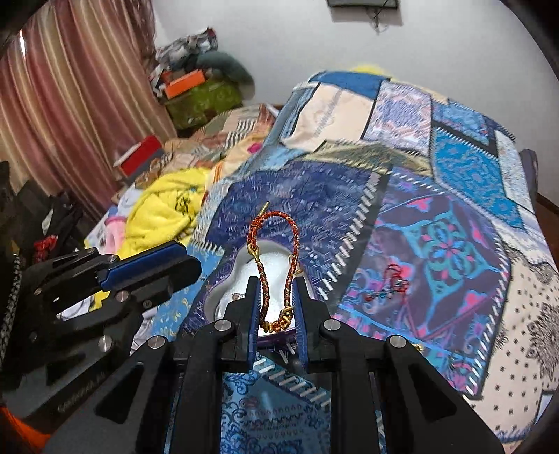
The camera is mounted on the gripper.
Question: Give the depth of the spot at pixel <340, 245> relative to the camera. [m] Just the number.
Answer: 0.218

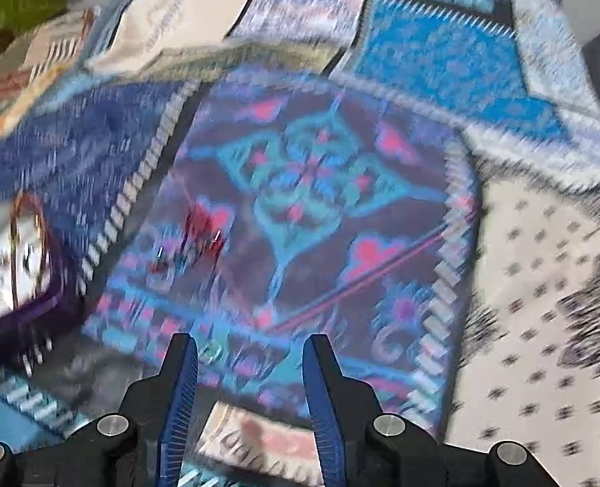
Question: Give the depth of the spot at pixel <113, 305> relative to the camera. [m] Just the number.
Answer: 0.210

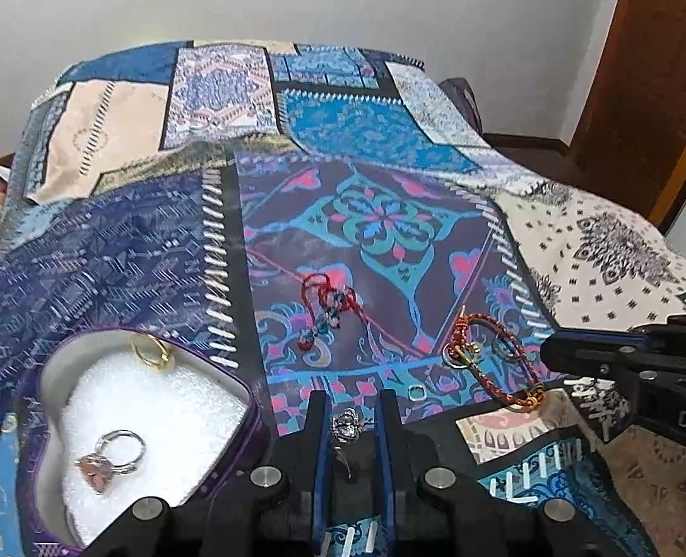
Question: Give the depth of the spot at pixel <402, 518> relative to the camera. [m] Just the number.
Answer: 0.066

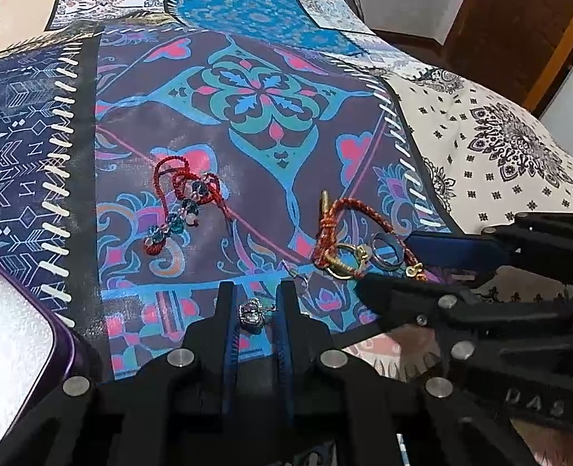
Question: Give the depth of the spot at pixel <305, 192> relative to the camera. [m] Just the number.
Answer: 0.170

